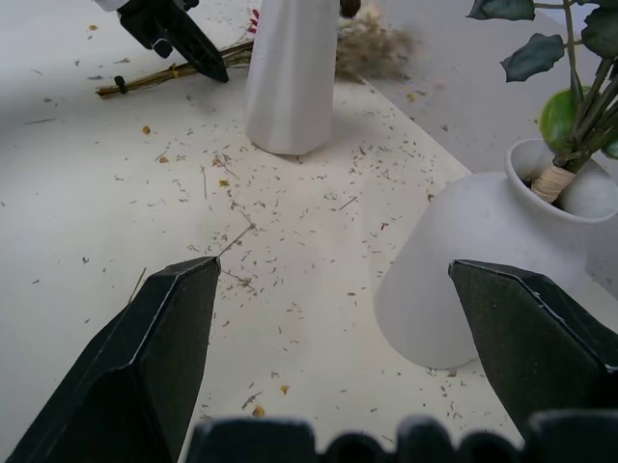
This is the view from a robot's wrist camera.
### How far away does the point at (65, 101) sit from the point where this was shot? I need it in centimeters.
About 32.3 cm.

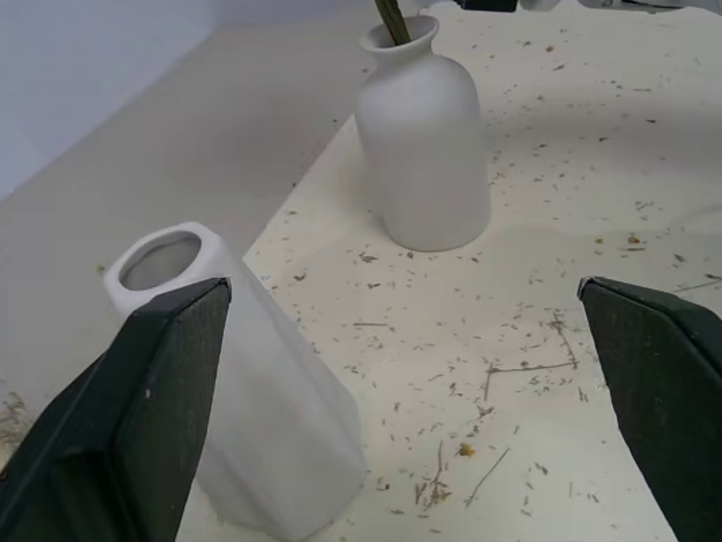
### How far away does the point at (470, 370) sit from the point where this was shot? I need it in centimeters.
About 28.2 cm.

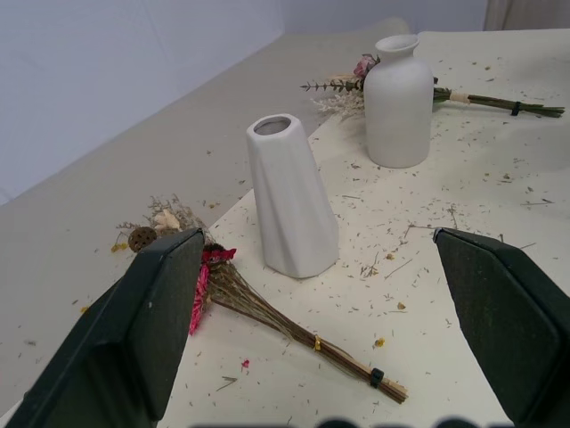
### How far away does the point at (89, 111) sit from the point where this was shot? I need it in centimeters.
About 62.7 cm.

